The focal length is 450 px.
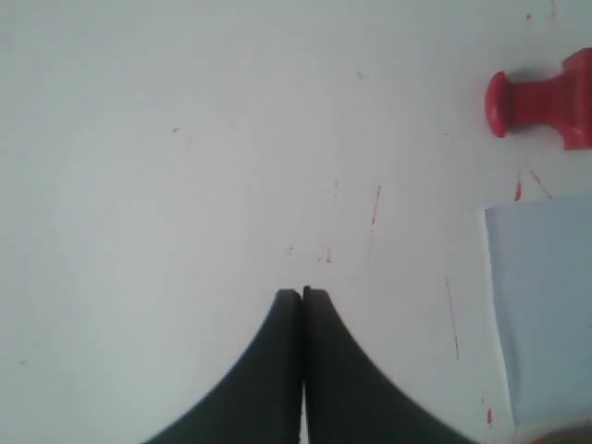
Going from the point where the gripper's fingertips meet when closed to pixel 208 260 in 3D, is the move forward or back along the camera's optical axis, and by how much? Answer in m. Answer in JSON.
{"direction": "forward", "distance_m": 0.093}

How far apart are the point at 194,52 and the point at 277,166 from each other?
0.213 feet

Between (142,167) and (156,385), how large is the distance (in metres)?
0.101

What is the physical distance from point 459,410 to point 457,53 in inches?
6.58

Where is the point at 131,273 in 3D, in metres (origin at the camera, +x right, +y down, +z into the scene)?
(-0.075, 0.033, 0.212)

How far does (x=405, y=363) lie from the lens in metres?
0.215

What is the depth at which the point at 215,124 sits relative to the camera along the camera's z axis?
0.213 metres

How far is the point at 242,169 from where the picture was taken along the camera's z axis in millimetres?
213

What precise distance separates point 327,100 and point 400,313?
105 millimetres

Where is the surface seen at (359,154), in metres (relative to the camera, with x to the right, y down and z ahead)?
(0.030, -0.022, 0.214)

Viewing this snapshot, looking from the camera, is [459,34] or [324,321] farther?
[459,34]

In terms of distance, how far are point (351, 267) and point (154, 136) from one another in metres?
0.110

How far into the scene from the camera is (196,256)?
212mm

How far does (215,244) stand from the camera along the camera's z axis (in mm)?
213

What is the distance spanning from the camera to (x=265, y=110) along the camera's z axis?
0.213m

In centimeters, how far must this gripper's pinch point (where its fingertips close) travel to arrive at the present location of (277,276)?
9.4

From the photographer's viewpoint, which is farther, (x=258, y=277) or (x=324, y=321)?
(x=258, y=277)

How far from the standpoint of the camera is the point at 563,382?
216mm

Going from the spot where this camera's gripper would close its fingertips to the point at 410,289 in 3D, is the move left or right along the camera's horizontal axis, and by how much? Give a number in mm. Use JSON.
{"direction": "right", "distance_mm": 53}

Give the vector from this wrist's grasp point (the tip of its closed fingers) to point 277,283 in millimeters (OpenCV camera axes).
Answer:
(-10, 7, 94)

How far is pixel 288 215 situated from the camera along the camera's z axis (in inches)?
8.40

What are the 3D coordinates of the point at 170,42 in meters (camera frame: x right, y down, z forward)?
(-0.057, -0.074, 0.212)

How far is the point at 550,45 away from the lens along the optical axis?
0.703ft

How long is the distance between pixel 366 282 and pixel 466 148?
7.8 centimetres
